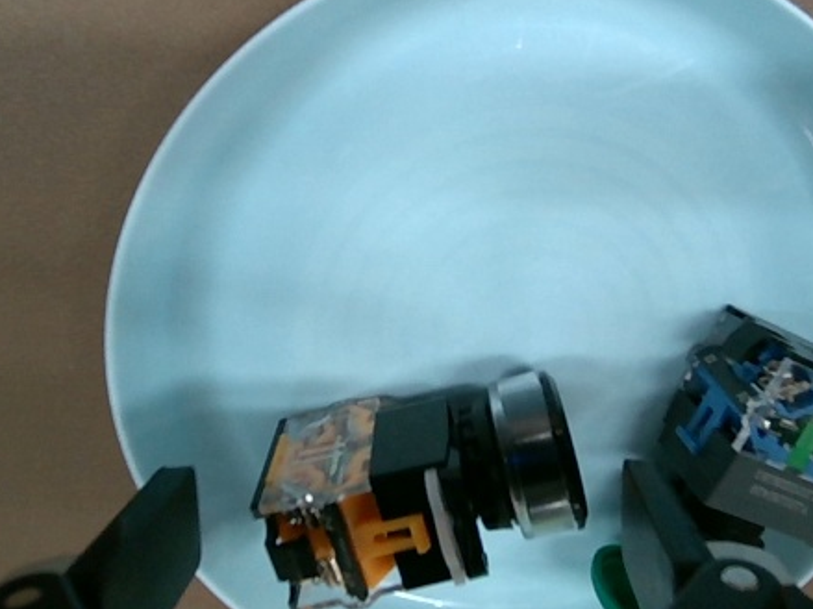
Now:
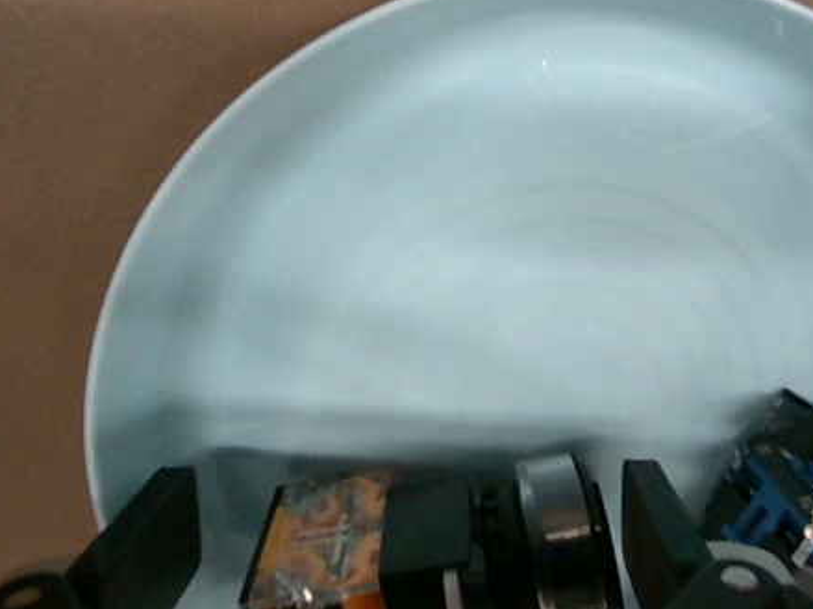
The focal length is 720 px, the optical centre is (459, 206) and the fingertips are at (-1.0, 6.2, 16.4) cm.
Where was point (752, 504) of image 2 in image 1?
[701, 406]
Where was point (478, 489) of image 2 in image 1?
[456, 406]
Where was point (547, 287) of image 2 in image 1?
[506, 227]
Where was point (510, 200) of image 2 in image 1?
[465, 151]
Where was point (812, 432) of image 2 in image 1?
[747, 337]
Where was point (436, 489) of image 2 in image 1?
[418, 408]
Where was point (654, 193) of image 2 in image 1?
[596, 135]
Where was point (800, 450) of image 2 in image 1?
[738, 354]
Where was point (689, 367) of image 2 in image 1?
[641, 290]
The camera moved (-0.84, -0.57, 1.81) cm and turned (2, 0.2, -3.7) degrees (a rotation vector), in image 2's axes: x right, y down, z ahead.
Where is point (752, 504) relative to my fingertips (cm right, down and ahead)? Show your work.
Match in image 1: (701, 406)
Lens distortion: small
Without the rotation = (701, 406) rotated by (-2, -0.2, 3.7) degrees = (686, 448)
Parallax in x = 686 − 752 = -66 px
Pixels from centre = 686 − 459 = 227 px
Depth = (focal length × move right − pixels from centre × move ahead) / parallax = (720 × (-0.84) − 227 × 1.81) / (-66) = (-604.8 − 410.87) / (-66) = -1015.67 / (-66) = 15.4 cm
Right of the camera = (x − centre x) × depth / focal length = (752 − 459) × 15.4 / 720 = 6.3 cm
Down from the camera = (y − centre y) × depth / focal length = (504 − 206) × 15.4 / 720 = 6.4 cm
From the fingertips = (right, down, depth) − fingertips = (6.3, 6.4, 15.4) − (-1.0, 6.2, 16.4) = (7.3, 0.2, -1.0) cm
Between the fingers? no
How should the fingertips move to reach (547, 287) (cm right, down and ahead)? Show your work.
Match in image 1: (506, 227)
Lens distortion: small
Without the rotation = (506, 227) rotated by (-2, -0.2, 3.7) degrees = (501, 255)
Parallax in x = 501 − 547 = -46 px
Pixels from centre = 501 − 459 = 42 px
Depth = (focal length × move right − pixels from centre × move ahead) / parallax = (720 × (-0.84) − 42 × 1.81) / (-46) = (-604.8 − 76.02) / (-46) = -680.82 / (-46) = 14.8 cm
Right of the camera = (x − centre x) × depth / focal length = (547 − 459) × 14.8 / 720 = 1.8 cm
Down from the camera = (y − centre y) × depth / focal length = (287 − 206) × 14.8 / 720 = 1.7 cm
From the fingertips = (right, down, depth) − fingertips = (1.8, 1.7, 14.8) − (-1.0, 6.2, 16.4) = (2.8, -4.5, -1.6) cm
Between the fingers? no
